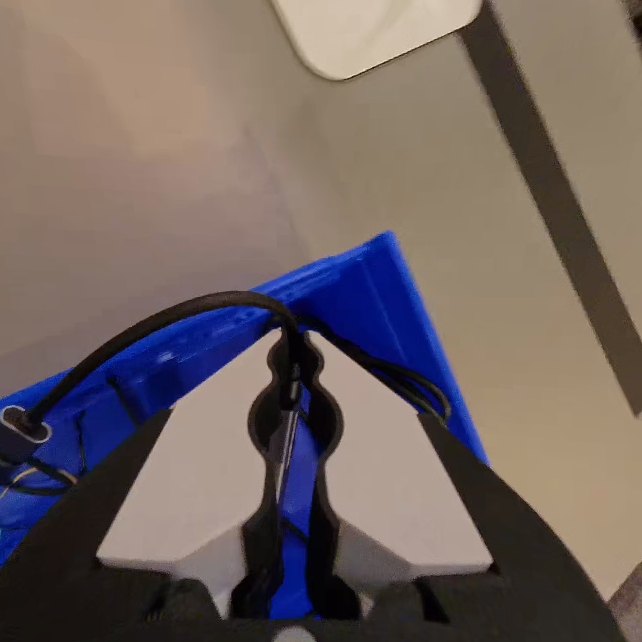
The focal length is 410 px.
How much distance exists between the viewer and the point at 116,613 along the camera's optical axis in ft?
0.16

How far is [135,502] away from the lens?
6.7cm

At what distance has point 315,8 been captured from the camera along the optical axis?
31.6cm

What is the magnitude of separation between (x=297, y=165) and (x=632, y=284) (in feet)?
1.11

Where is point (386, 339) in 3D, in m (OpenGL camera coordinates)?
(0.035, -0.012, -0.224)

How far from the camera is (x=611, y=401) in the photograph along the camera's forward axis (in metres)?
0.39

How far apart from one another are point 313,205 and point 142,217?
117mm

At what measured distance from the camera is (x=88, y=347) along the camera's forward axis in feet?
0.79

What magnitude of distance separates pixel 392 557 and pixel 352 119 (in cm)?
31.8

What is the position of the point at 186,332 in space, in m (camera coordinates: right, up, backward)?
(-0.059, -0.006, -0.175)

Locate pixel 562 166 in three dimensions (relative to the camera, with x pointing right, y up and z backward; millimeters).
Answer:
(209, 129, -395)

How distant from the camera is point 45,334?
23.2cm

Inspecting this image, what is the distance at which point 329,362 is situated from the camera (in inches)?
4.41

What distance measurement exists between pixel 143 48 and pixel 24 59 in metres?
0.07

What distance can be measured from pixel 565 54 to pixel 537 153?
0.09 m

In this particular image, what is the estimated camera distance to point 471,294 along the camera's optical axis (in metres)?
0.35

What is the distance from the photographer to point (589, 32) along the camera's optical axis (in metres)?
0.42

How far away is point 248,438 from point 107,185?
233 mm
